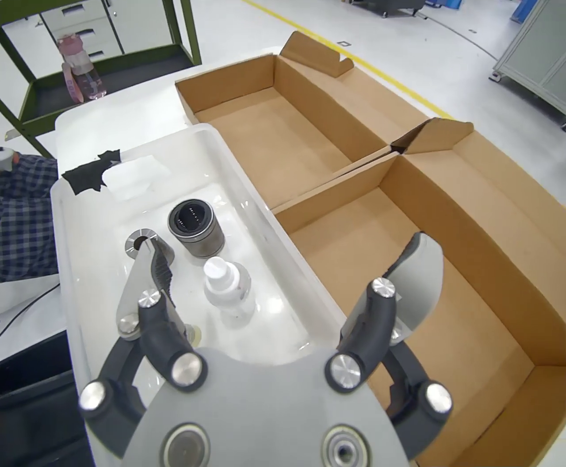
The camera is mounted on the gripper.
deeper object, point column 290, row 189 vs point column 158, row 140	point column 290, row 189
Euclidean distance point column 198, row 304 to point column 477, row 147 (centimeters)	55
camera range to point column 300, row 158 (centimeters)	37
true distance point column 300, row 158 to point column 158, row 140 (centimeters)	22
